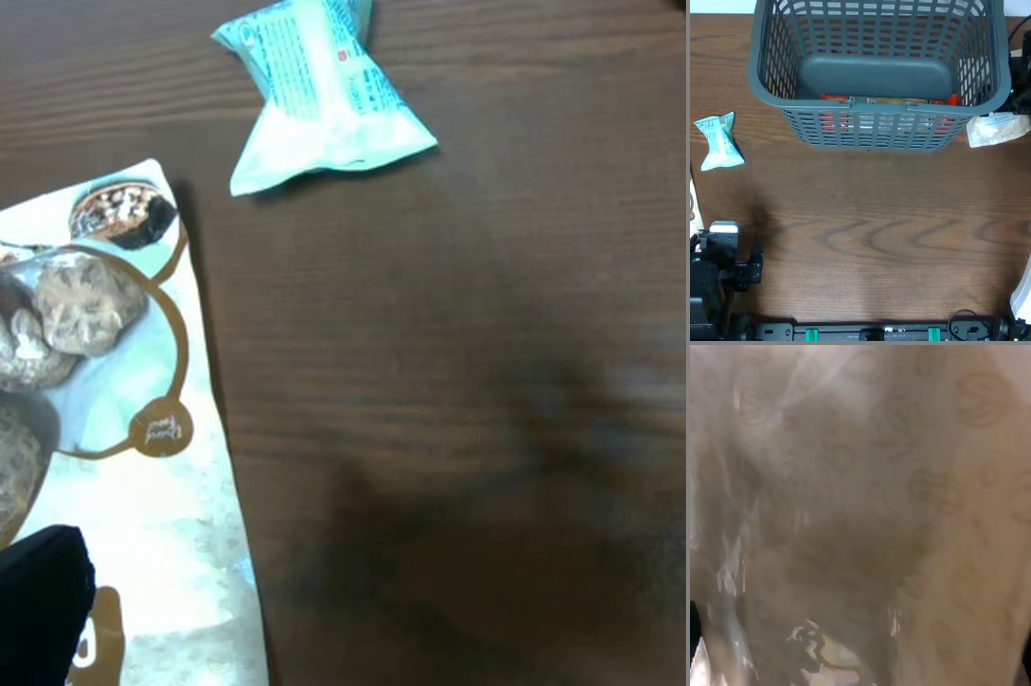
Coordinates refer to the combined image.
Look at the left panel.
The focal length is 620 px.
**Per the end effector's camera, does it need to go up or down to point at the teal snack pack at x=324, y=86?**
Move the hand up.

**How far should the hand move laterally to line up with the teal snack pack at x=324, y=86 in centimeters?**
For the teal snack pack at x=324, y=86: 2.4 cm left.

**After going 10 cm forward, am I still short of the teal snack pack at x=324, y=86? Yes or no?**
Yes.

